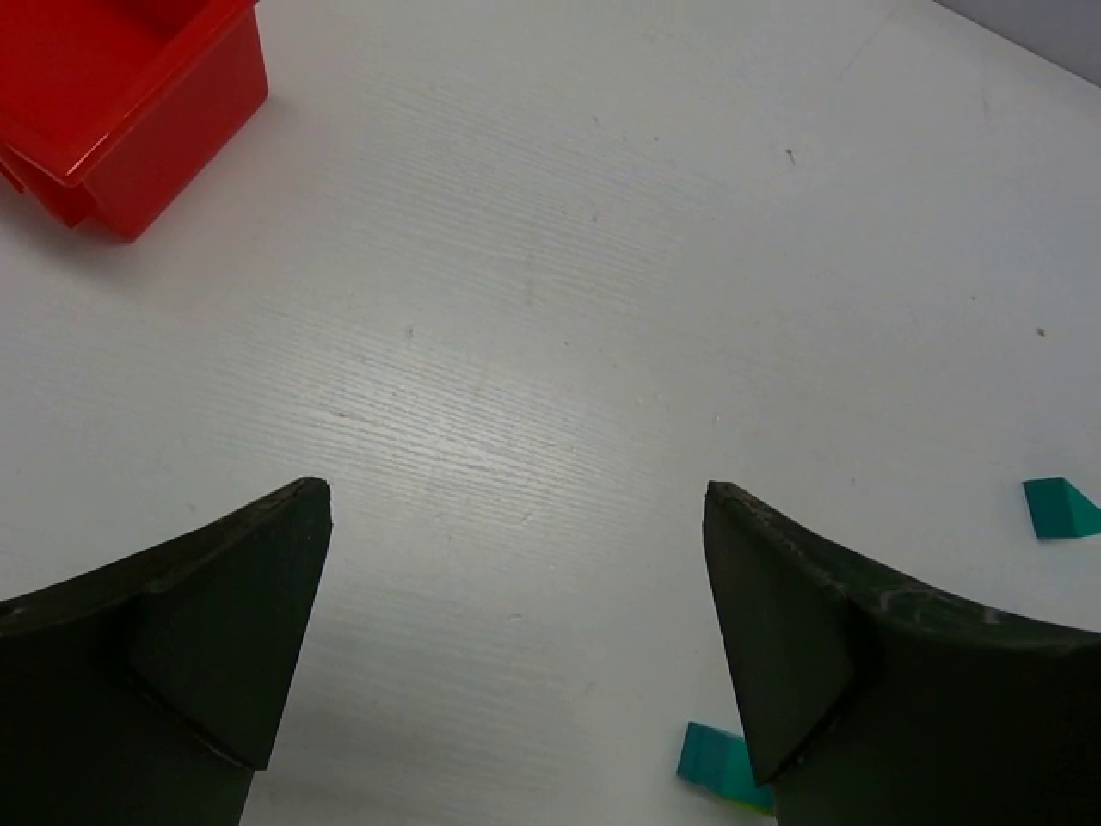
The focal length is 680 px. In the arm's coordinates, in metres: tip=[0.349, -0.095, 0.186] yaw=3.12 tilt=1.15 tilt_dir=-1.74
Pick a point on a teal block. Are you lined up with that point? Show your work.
Teal block: at (1064, 515)
Where the gripper would land, going straight down: (414, 542)
Gap right in the picture: about 0.370 m
Gap up in the picture: about 0.020 m
Picture right, in the arm's axes = (cos(yaw), sin(yaw)) = (cos(3.12), sin(3.12)) = (-1.000, 0.022)
Picture up, in the arm's axes = (-sin(yaw), cos(yaw)) = (-0.022, -1.000)
Move = gap right * picture right + gap up * picture up = 0.370 * (-1.000, 0.022) + 0.020 * (-0.022, -1.000) = (-0.370, -0.012) m
Target = tip + move = (0.349, -0.095) + (-0.370, -0.012) = (-0.021, -0.107) m
Distance to move = sqrt((-0.370)^2 + (-0.012)^2) = 0.370 m
Lined up (within 0.02 m)? 0.370 >= 0.02, so no
